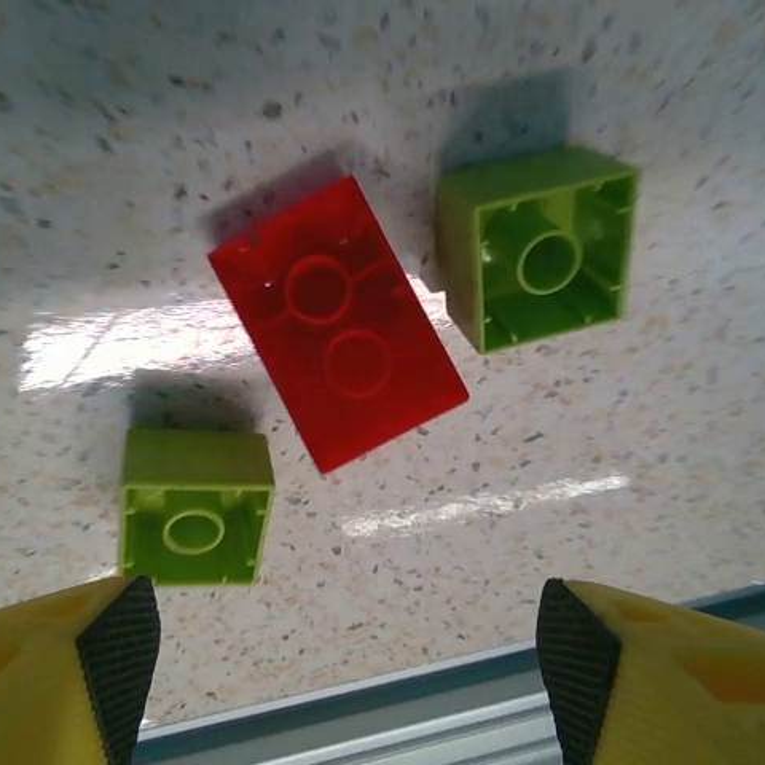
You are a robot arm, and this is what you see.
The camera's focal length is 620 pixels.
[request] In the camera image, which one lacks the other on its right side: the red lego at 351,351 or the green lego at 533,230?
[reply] The green lego
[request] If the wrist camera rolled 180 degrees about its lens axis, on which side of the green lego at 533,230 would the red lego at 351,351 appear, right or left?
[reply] Right
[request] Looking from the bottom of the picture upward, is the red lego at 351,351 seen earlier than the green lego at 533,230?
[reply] Yes
